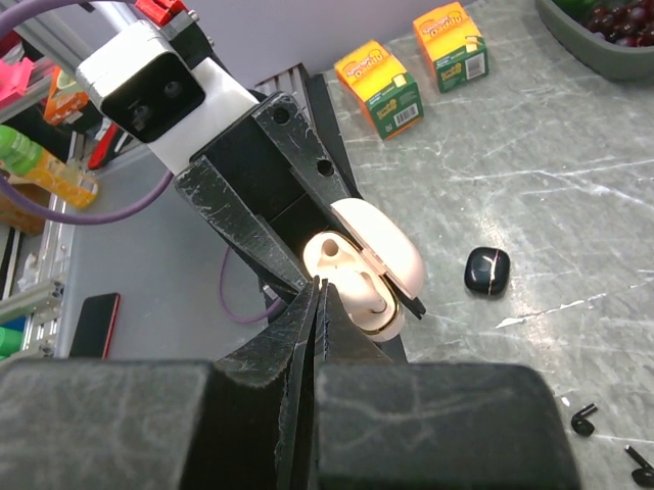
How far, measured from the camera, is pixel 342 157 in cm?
60.7

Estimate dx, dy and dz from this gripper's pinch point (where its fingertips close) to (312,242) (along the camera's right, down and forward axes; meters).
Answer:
(-0.005, -0.019, 0.035)

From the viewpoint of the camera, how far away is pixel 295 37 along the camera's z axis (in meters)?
0.68

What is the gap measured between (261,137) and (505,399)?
19.3 centimetres

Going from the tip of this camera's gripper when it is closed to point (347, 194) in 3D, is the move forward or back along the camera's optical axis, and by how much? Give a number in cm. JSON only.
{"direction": "forward", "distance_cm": 4.3}

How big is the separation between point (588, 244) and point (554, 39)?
318 mm

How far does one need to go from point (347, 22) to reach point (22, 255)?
7.760 ft

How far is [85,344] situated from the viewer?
0.61 meters

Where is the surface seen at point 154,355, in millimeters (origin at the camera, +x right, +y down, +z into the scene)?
(-254, 160, 564)

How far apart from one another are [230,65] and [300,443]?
75.5 cm

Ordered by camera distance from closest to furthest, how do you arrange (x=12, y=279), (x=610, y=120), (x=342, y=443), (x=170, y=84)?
(x=342, y=443) → (x=170, y=84) → (x=610, y=120) → (x=12, y=279)

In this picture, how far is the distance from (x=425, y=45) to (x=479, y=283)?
1.189 ft

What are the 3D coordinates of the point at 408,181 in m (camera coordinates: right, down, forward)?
(0.100, -0.084, 0.543)

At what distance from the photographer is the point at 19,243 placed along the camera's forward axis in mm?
2254

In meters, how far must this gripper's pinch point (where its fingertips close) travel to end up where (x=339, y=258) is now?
0.03

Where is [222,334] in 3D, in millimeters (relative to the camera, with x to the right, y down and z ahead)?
(-151, 123, 538)

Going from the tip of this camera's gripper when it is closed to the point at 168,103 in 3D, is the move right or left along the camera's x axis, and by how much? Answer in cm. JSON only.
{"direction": "left", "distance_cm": 7.3}

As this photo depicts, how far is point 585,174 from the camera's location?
18.07 inches

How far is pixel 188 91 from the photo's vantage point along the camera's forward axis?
19.0 cm

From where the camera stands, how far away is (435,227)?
0.50 metres

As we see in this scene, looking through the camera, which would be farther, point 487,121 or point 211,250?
point 211,250

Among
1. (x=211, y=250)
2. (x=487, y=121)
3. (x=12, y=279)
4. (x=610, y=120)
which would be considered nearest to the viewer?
(x=610, y=120)

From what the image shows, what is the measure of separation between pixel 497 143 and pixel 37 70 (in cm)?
121.3

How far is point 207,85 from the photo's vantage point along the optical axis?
7.89 inches

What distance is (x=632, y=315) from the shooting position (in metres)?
0.38

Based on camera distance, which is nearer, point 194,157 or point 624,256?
point 194,157

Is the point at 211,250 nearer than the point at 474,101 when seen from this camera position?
No
